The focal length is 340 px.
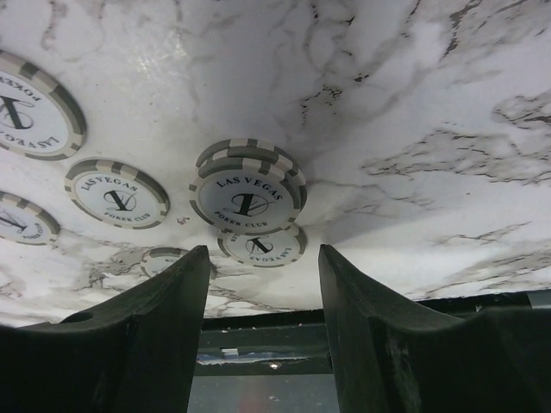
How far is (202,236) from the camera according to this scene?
0.517 ft

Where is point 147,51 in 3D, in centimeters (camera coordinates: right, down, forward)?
(-3.4, -4.1, 8.9)

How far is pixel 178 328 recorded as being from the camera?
0.340 feet

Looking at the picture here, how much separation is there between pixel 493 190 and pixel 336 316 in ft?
0.238

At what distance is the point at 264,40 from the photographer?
0.085 metres

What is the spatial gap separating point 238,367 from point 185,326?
252 millimetres

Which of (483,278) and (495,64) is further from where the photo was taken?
(483,278)

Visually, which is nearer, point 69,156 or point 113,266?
point 69,156

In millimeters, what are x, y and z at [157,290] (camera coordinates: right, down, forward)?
(-33, 23, 94)

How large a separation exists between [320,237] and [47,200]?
0.391ft

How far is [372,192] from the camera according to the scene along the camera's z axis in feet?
0.412

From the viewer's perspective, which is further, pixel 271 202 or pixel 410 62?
pixel 271 202

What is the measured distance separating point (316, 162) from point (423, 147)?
3.5cm

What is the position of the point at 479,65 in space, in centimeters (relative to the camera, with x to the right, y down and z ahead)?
(5.2, -3.6, 8.5)

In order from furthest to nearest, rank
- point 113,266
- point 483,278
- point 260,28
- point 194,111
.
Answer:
point 113,266 > point 483,278 > point 194,111 > point 260,28

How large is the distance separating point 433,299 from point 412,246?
62mm

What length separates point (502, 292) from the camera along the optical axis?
0.182 metres

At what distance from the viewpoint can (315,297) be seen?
0.200 m

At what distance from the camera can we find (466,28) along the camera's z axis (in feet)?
0.257

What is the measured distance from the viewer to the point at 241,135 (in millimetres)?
110

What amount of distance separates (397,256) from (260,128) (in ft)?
0.309

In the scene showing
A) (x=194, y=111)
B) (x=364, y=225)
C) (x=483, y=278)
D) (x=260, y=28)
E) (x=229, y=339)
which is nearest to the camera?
(x=260, y=28)

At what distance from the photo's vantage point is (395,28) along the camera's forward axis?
0.080 m
